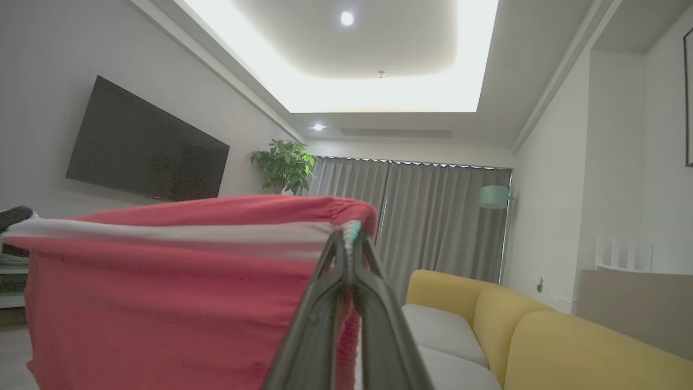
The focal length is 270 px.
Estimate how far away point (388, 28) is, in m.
2.022
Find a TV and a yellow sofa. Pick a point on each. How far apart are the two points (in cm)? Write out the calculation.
TV: pixel (146, 147), depth ≈ 207.1 cm
Yellow sofa: pixel (541, 346), depth ≈ 86.5 cm
Gap in the image plane ≈ 243.6 cm
Depth gap = 207.1 - 86.5 = 120.6 cm
Total distance = sqrt(gap in the image plane^2 + depth gap^2) = sqrt(243.6^2 + 120.6^2) = 271.8 cm
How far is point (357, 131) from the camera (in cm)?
382.8
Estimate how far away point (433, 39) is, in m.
2.025
